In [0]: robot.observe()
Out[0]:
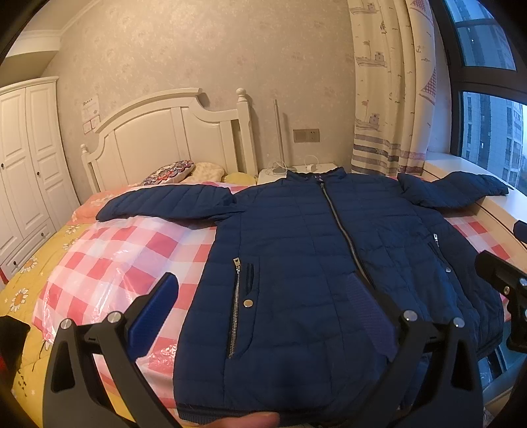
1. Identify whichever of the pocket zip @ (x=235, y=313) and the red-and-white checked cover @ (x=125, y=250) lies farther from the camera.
the red-and-white checked cover
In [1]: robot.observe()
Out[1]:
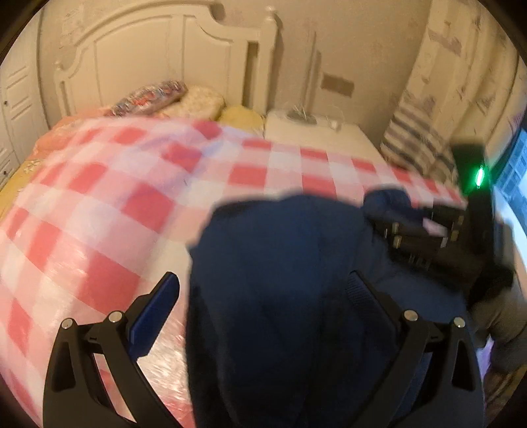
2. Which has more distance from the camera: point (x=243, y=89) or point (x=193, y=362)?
point (x=243, y=89)
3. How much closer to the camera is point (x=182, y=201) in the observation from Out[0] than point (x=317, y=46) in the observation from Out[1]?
18.7 cm
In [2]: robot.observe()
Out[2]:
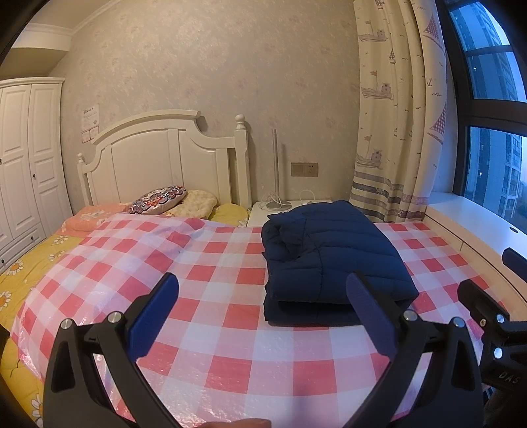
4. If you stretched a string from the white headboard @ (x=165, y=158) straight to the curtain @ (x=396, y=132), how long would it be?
136.4 cm
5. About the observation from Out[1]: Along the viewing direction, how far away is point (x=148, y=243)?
19.9 cm
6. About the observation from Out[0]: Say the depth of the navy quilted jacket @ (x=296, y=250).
34.0 cm
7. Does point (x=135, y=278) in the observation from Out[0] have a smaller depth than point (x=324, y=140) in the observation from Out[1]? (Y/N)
Y
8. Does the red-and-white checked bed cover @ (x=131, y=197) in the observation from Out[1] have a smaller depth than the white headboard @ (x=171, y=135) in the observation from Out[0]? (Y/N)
Y
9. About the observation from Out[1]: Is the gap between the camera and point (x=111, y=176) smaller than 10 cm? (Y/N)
N
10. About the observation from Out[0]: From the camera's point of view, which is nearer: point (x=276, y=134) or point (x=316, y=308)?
point (x=316, y=308)
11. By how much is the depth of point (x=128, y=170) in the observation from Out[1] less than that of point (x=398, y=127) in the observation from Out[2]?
44.1 cm
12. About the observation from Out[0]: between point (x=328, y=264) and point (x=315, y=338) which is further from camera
point (x=328, y=264)
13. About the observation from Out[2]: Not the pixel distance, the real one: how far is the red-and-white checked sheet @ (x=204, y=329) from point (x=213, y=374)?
8.7 cm
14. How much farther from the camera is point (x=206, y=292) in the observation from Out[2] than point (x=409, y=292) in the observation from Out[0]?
17.0 cm
